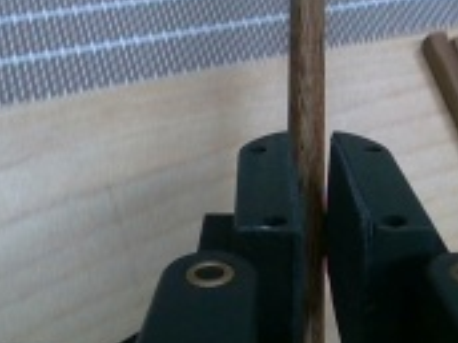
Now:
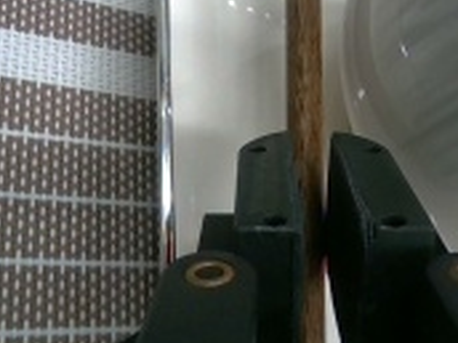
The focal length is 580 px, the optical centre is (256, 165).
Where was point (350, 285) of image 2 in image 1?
on the gripper
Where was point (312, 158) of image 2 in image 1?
on the gripper
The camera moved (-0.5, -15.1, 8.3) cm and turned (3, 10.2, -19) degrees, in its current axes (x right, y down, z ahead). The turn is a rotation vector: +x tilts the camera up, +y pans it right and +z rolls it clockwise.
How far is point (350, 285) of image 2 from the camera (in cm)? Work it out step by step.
In image 1: it moves with the camera, so can't triangulate
Depth by eye ≈ 8.3 cm
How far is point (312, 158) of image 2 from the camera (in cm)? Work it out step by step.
In image 1: it moves with the camera, so can't triangulate
Depth by eye ≈ 10.1 cm
